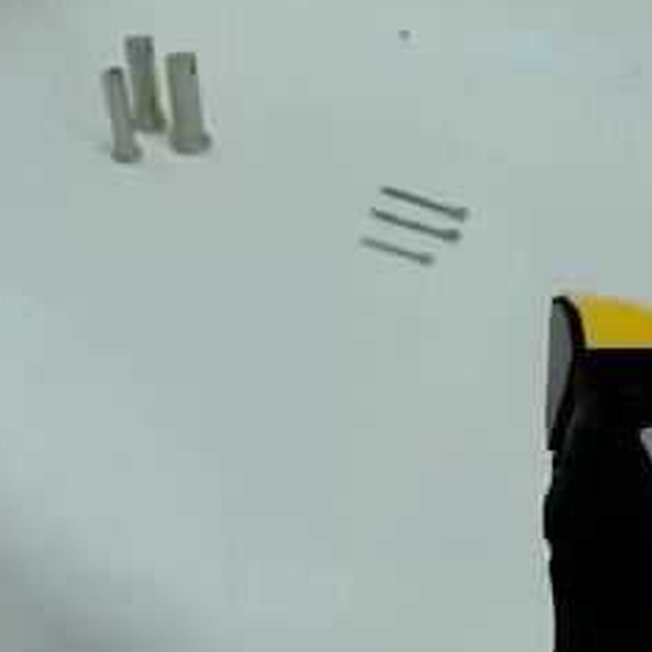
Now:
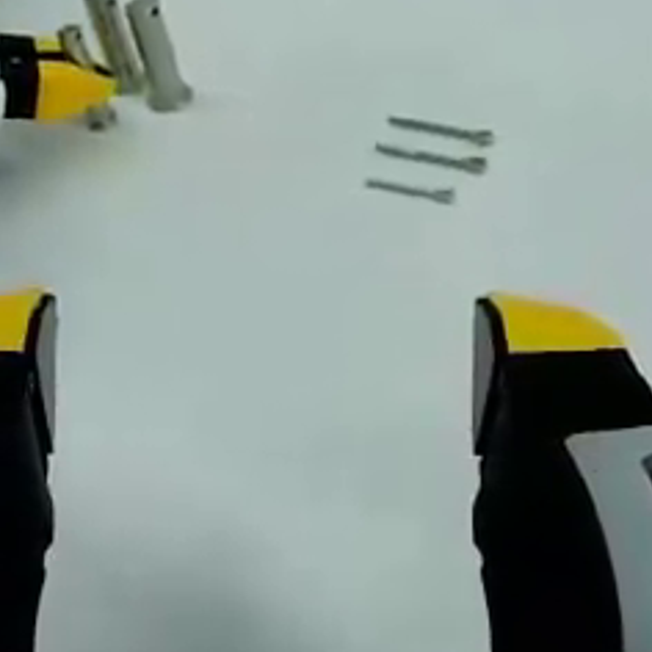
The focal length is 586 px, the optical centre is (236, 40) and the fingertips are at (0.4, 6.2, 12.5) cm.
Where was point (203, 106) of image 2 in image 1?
[218, 152]
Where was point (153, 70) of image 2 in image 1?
[179, 116]
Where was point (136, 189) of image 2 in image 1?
[154, 222]
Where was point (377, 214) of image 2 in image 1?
[367, 270]
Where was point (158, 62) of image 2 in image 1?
[186, 110]
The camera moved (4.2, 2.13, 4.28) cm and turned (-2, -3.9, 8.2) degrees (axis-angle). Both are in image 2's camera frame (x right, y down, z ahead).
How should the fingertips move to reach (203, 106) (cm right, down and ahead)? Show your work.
In image 1: (218, 152)
Lens distortion: small
With the camera's turn undone = (218, 152) rotated by (2, 3.9, -8.2) degrees = (272, 130)
Shift in x = 272 - 203 = 69 px
Pixels from centre = 272 - 236 = 36 px
Depth = (focal length * move right - pixels from centre * move ahead) / shift = (586 * 4.2 - 36 * 4.28) / 69 = (2461.2 - 154.08) / 69 = 2307.12 / 69 = 33.4 cm
Right of the camera = (x - centre x) * depth / focal length = (203 - 236) * 33.4 / 586 = -1.9 cm
Down from the camera = (y - centre y) * depth / focal length = (106 - 40) * 33.4 / 586 = 3.8 cm
From the fingertips = (right, down, depth) - fingertips = (-1.9, 3.8, 33.4) - (0.4, 6.2, 12.5) = (-2.3, -2.4, 20.9) cm
Between the fingers? no
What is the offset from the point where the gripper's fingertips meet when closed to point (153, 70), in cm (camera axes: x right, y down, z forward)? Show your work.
In image 1: (179, 116)
Lens distortion: small
With the camera's turn undone = (179, 116) rotated by (2, 3.9, -8.2) degrees = (229, 100)
Shift in x = 229 - 153 = 76 px
Pixels from centre = 229 - 236 = -7 px
Depth = (focal length * move right - pixels from centre * move ahead) / shift = (586 * 4.2 - (-7) * 4.28) / 76 = (2461.2 - (-29.96)) / 76 = 2491.16 / 76 = 32.8 cm
Right of the camera = (x - centre x) * depth / focal length = (153 - 236) * 32.8 / 586 = -4.6 cm
Down from the camera = (y - centre y) * depth / focal length = (70 - 40) * 32.8 / 586 = 1.7 cm
From the fingertips = (right, down, depth) - fingertips = (-4.6, 1.7, 32.8) - (0.4, 6.2, 12.5) = (-5.0, -4.5, 20.3) cm
Between the fingers? no
